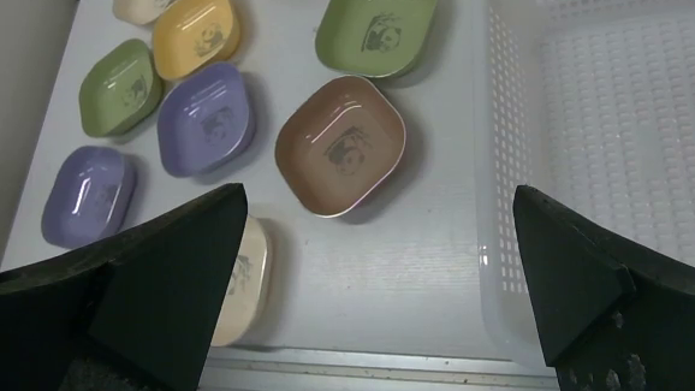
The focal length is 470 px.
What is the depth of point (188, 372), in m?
0.11
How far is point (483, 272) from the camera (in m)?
0.34
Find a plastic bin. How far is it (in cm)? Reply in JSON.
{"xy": [621, 71], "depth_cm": 45.0}
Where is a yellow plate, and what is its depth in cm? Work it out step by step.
Position in the image: (196, 33)
Edges: (153, 47), (234, 13)
Size in pixels = √((234 - 153)² + (47 - 13)²) = 88 px
True size ≈ 13.3 cm
Distance from the camera = focal length · true size / size in pixels = 470 · 13.3 / 88 = 71.0 cm
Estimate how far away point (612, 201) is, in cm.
41.6
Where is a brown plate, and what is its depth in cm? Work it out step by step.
Position in the image: (343, 141)
Edges: (292, 189), (386, 101)
Size in pixels = √((386 - 292)² + (189 - 101)²) = 129 px
True size ≈ 14.3 cm
Distance from the camera = focal length · true size / size in pixels = 470 · 14.3 / 129 = 52.1 cm
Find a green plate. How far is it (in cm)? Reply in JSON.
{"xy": [375, 25], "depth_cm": 58.6}
